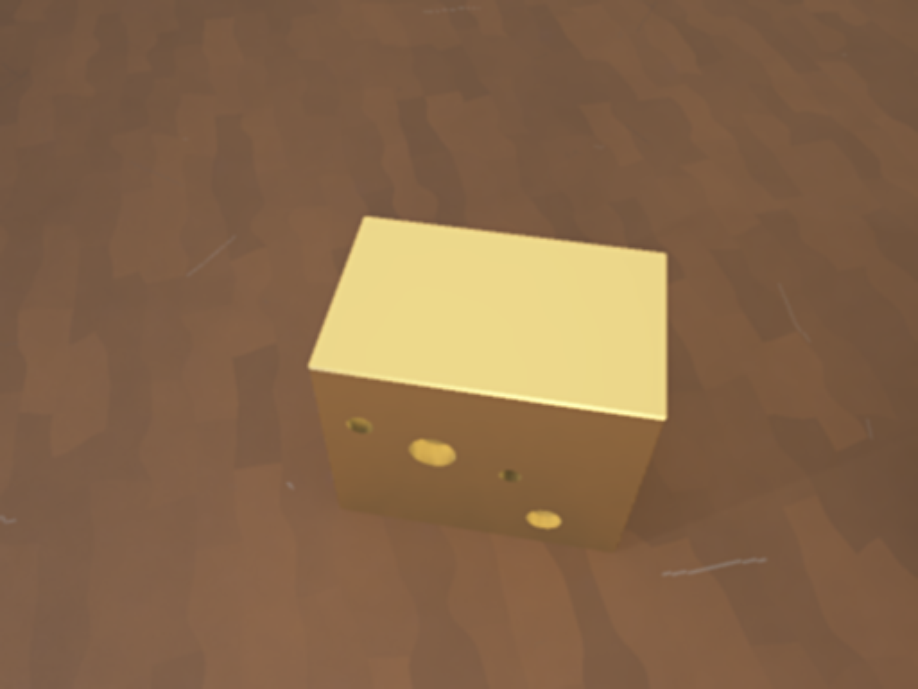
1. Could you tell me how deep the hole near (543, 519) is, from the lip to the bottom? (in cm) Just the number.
0.4
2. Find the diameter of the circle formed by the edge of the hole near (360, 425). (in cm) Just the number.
0.8
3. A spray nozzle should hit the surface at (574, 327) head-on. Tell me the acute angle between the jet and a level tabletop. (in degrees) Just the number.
90
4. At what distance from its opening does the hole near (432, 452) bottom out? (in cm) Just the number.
0.8
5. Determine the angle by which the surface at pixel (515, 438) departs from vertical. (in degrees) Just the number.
0
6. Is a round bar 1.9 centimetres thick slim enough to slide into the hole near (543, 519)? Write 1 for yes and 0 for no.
0
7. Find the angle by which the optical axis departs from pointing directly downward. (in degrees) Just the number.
40
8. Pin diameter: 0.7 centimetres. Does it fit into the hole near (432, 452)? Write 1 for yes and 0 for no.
1
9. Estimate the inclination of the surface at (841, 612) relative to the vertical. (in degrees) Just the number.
90
